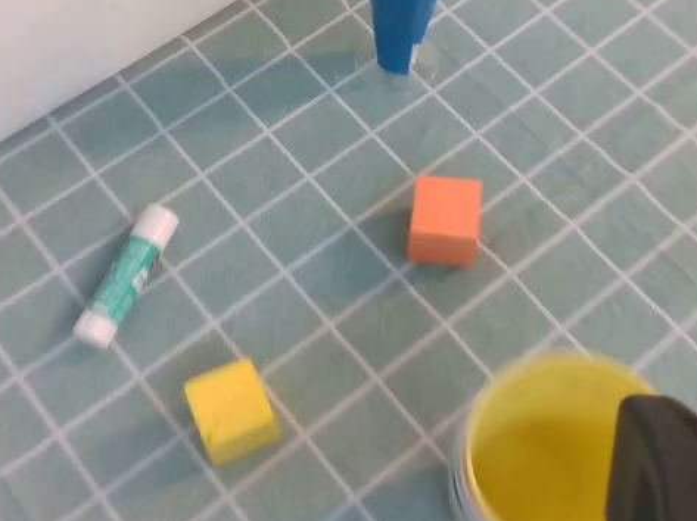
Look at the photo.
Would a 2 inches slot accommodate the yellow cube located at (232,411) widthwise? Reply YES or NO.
YES.

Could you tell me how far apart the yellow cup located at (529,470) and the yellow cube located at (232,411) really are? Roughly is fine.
6 inches.

